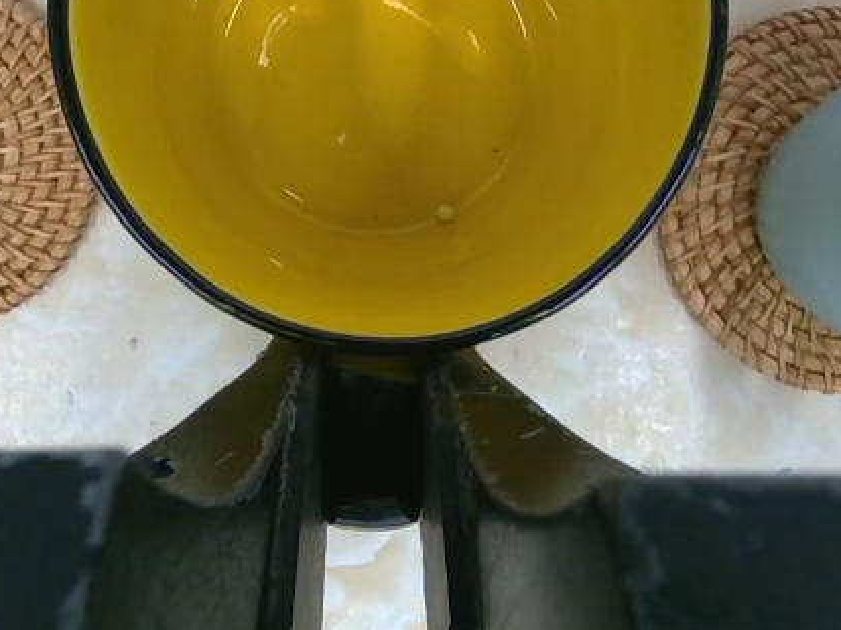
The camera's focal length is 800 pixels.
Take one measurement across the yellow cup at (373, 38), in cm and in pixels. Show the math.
Real span ≈ 8.5 cm
Edges: (51, 38), (724, 38)
Span in the image = 724 - 51 = 673 px
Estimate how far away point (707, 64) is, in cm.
10.3
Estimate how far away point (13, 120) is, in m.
0.211
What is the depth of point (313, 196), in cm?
14.3
